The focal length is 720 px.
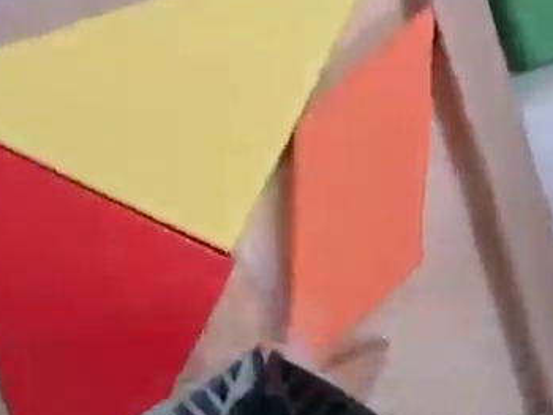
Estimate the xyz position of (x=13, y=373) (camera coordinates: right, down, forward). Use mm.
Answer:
(-48, 30, 131)

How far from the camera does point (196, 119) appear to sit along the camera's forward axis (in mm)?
128

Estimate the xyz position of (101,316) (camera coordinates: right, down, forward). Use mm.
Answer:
(-32, 20, 130)

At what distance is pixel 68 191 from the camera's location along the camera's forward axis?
0.126 m

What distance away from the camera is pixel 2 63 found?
125 mm

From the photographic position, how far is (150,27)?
126 millimetres

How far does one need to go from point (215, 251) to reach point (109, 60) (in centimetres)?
3.8

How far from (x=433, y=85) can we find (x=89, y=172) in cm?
6.4

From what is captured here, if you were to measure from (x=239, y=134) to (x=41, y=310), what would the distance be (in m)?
0.047

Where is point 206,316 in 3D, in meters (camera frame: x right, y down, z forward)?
(-0.013, 0.020, 0.130)

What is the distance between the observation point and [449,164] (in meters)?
0.134

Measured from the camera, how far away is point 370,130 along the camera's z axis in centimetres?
13.1

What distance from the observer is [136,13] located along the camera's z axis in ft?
0.412

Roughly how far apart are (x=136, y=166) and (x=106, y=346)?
0.109 feet

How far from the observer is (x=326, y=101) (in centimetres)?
13.0

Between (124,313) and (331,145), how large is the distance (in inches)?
1.90

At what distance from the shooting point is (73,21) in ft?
0.414

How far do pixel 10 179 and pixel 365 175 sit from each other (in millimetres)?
63
